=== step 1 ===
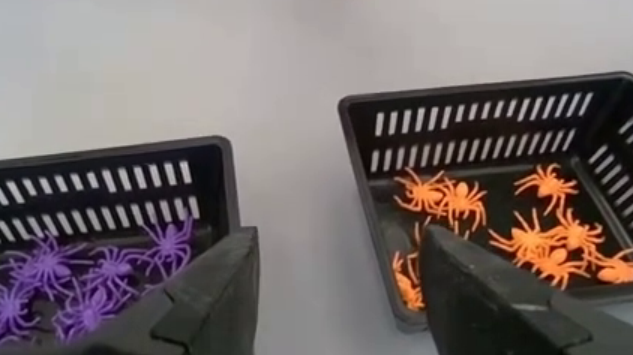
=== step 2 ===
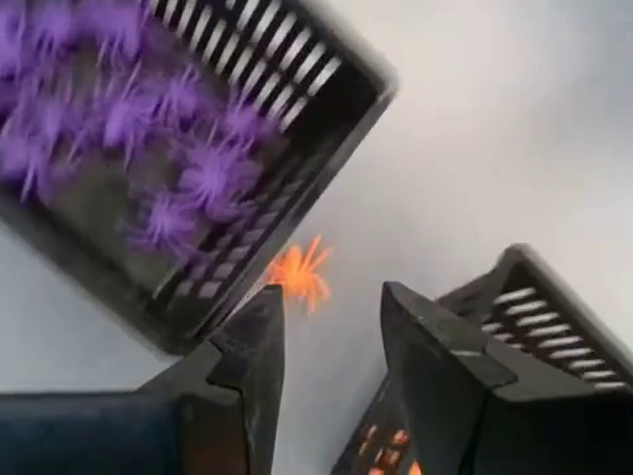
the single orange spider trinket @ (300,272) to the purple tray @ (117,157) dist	0.08 metres.
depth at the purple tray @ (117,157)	0.16 metres.
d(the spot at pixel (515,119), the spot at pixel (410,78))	0.07 metres.
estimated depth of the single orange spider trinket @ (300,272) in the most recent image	0.18 metres.
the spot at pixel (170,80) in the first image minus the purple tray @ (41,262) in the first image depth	0.09 metres.
